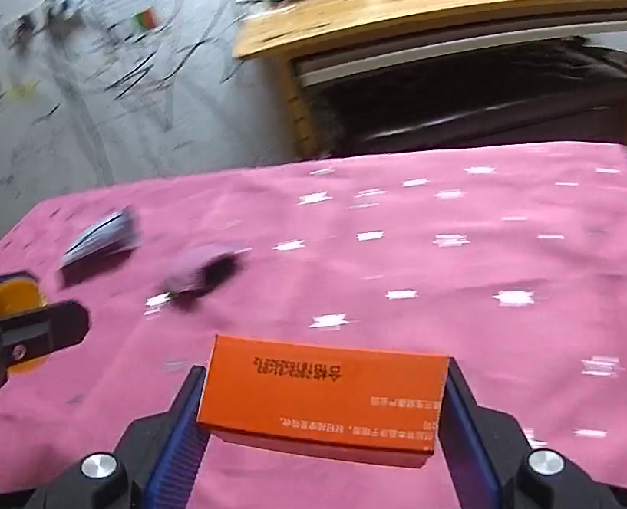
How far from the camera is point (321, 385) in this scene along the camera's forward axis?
101 millimetres

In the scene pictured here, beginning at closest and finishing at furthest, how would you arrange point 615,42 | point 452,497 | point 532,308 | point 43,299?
point 452,497
point 43,299
point 532,308
point 615,42

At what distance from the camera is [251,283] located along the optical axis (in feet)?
0.886

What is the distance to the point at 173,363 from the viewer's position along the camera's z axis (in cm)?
23.3

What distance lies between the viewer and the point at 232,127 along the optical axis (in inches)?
64.28

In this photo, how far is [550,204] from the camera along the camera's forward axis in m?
0.257

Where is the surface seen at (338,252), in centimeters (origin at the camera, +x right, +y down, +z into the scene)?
(1.4, -0.1, 27.2)

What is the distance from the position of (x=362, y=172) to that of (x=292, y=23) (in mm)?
848

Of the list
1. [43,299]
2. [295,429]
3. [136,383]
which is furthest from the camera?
[136,383]

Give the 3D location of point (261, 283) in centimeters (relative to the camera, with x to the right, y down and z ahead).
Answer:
(-3.0, 1.6, 26.8)

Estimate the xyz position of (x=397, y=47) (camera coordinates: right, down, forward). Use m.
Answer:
(0.174, -0.429, 0.901)

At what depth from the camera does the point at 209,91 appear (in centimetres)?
154.4

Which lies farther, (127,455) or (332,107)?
(332,107)

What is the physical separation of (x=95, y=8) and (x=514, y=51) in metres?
1.388

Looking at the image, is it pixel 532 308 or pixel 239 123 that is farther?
pixel 239 123

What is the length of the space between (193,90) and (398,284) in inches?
58.98

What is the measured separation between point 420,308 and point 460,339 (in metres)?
0.028

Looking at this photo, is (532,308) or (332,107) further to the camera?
(332,107)

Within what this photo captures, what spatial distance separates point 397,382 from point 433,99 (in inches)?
44.76

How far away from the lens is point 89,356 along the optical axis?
0.252 meters

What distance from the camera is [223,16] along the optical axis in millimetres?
1395

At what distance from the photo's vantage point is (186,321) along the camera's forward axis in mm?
257

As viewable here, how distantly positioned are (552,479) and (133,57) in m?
1.691
